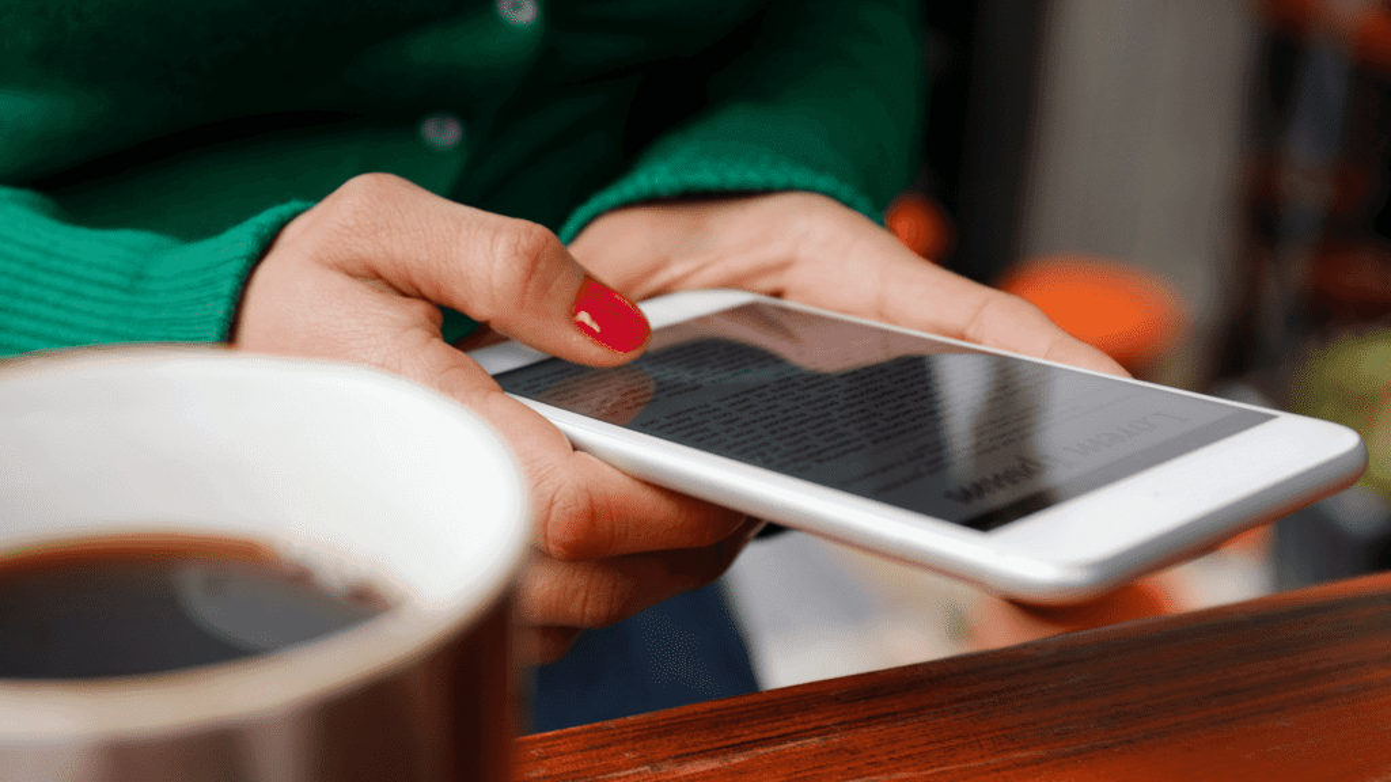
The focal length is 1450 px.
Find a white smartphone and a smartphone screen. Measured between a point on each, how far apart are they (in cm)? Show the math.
White smartphone: pixel (929, 444), depth ~ 20.4 cm
Smartphone screen: pixel (886, 413), depth ~ 21.8 cm
Offset in the image plane ~ 0.6 cm
Depth offset = 21.8 - 20.4 = 1.4 cm
Distance = sqrt(offset in the image plane**2 + depth offset**2) = sqrt(0.6**2 + 1.4**2) = 1.5 cm
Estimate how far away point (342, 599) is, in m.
0.130
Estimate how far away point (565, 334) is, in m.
0.230
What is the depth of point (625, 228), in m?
0.309
